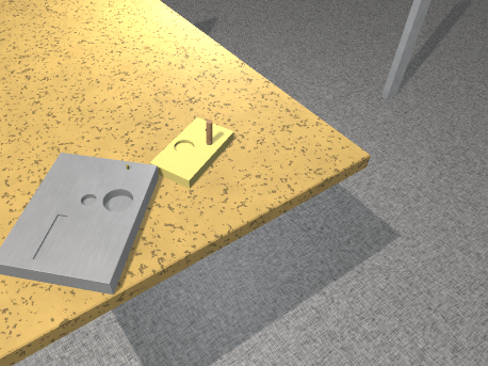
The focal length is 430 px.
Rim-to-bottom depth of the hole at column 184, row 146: 0.6 centimeters
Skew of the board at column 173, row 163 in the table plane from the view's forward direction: 26 degrees
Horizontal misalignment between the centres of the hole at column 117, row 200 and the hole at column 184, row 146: 14.9 centimeters
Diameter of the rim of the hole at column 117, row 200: 4.2 centimeters
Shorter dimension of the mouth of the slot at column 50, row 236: 1.5 centimeters
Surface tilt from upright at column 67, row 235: 90 degrees
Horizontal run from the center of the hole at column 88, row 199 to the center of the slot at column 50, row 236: 7.3 centimeters
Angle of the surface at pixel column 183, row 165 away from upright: 90 degrees
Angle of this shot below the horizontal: 46 degrees
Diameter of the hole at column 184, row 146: 3.2 centimeters
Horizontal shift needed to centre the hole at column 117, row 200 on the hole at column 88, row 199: 4.1 centimeters
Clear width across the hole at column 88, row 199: 2.2 centimeters
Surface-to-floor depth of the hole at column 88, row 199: 0.8 centimeters
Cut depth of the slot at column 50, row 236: 0.3 centimeters
